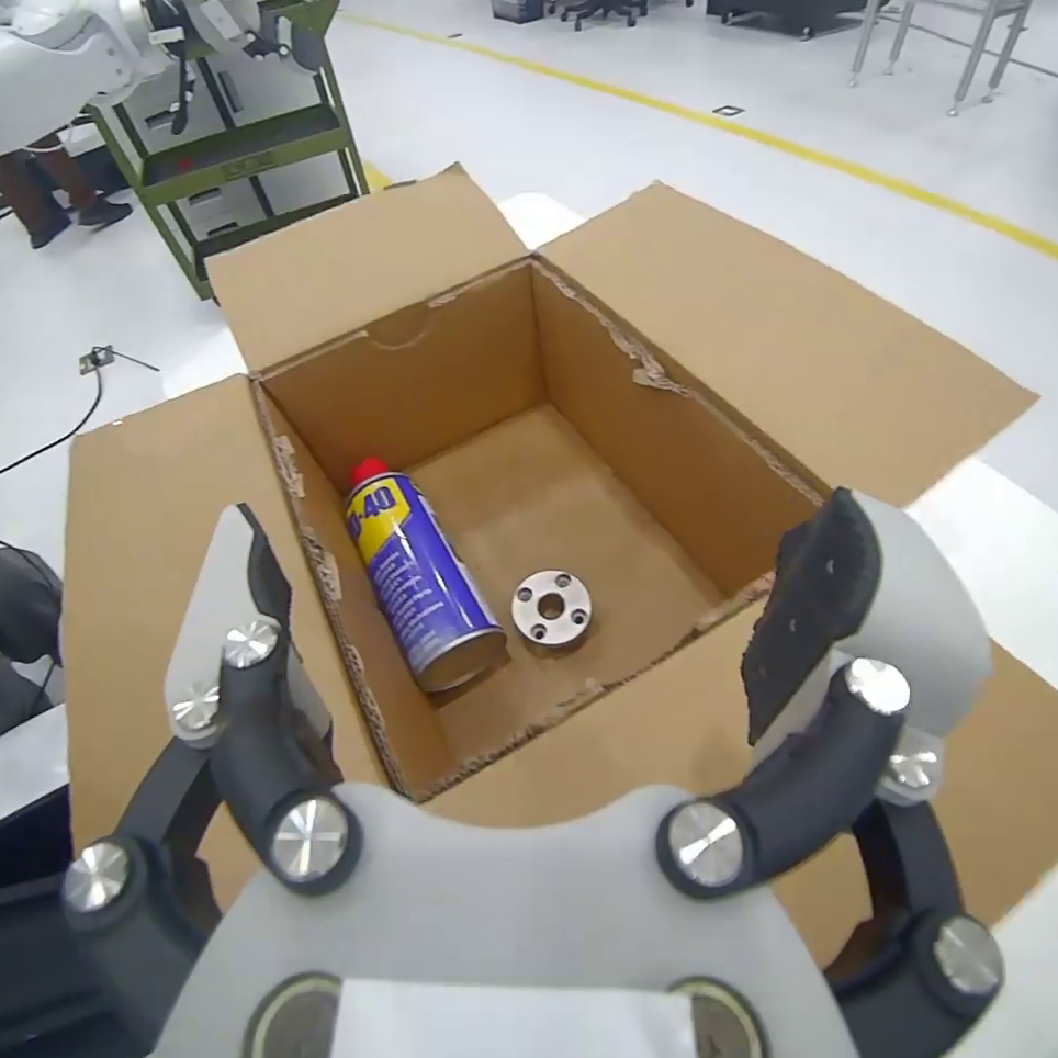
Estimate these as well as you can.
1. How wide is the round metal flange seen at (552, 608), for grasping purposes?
5.7 centimeters.
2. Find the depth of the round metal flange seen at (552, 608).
38.5 centimeters.
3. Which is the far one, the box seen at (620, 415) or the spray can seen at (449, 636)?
The box.
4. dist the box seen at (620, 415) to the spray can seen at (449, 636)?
20.4 centimeters.
